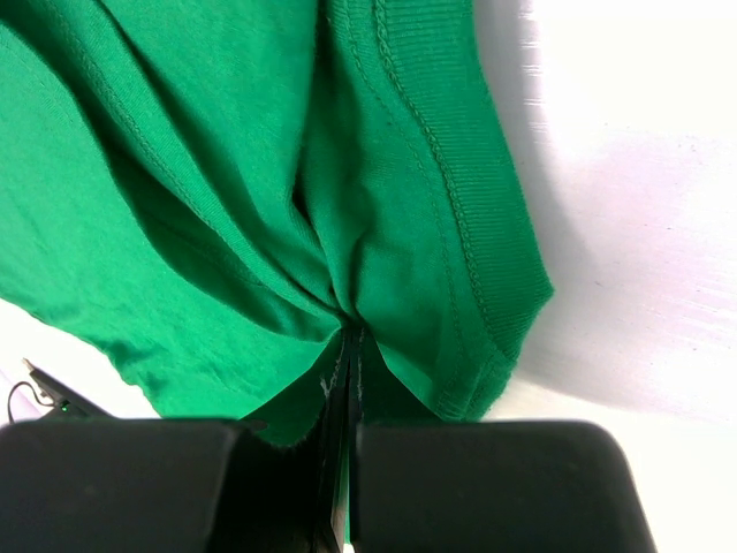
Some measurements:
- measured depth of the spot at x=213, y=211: 151 millimetres
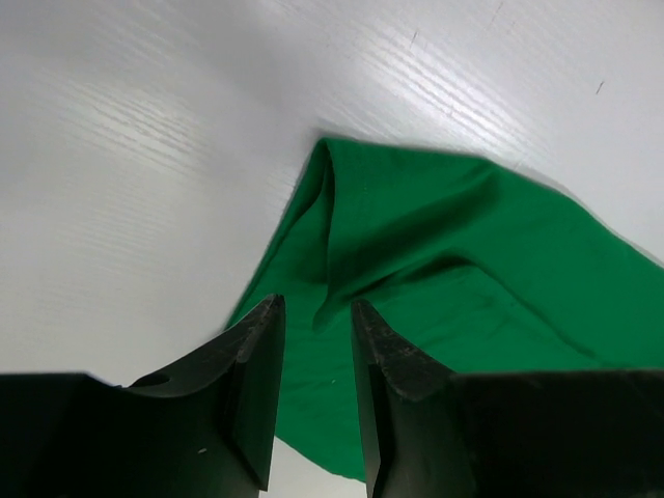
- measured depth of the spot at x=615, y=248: 293 millimetres
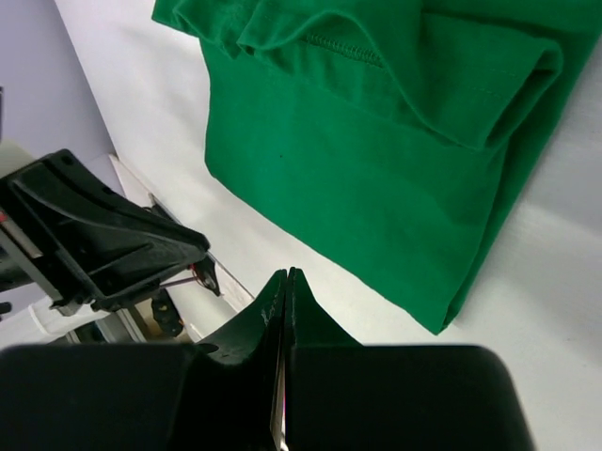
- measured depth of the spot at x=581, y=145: 121 millimetres
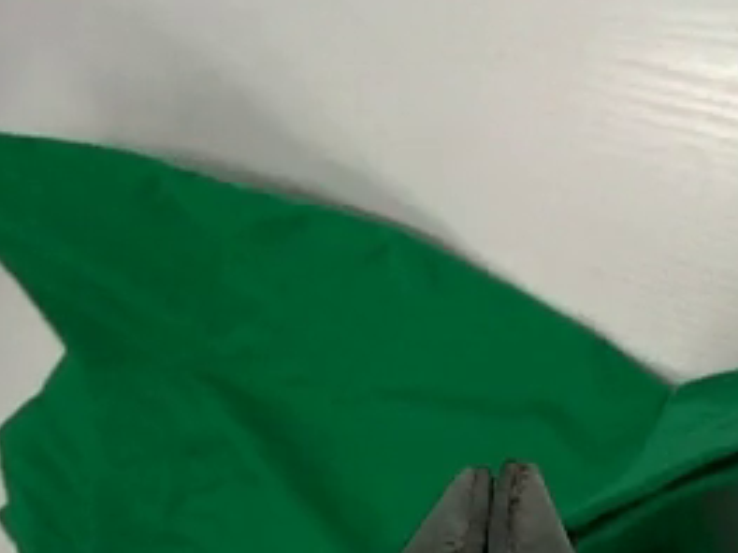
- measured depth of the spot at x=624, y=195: 349 millimetres
